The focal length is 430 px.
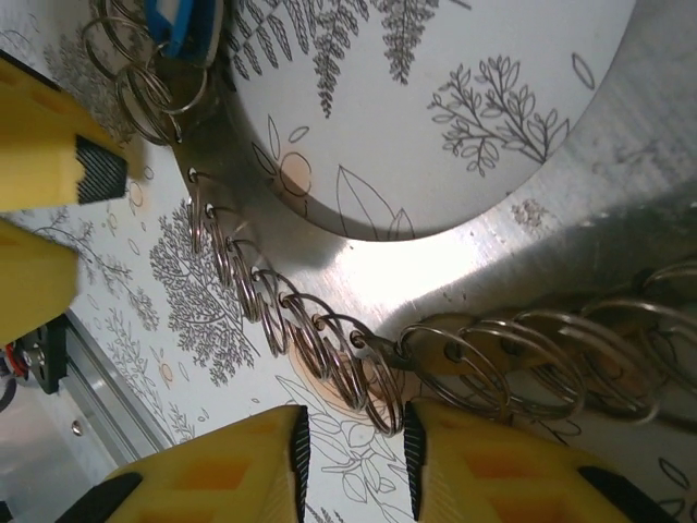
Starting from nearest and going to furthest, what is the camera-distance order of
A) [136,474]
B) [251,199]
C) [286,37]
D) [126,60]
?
1. [136,474]
2. [286,37]
3. [251,199]
4. [126,60]

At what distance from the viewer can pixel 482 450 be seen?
0.230ft

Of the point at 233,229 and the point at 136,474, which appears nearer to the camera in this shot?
the point at 136,474

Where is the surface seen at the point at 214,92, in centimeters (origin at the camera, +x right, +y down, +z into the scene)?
(-3.6, -4.5, 11.2)

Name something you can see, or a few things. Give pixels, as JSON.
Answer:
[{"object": "split ring", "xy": [382, 401]}]

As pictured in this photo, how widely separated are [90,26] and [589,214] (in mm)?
164

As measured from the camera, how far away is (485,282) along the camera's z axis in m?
0.079

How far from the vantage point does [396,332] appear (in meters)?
0.094

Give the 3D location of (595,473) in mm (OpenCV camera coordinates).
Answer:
(35, 31, 61)

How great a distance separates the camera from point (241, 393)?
14.1cm

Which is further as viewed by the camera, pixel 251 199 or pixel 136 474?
pixel 251 199

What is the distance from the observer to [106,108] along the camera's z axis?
0.150m

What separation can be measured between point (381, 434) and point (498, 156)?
70 mm

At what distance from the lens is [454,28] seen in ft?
0.233

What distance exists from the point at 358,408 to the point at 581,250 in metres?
0.066

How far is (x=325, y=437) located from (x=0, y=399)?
381 millimetres

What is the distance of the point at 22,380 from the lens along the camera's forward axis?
1.057 feet

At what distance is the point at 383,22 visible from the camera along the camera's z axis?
0.257 feet
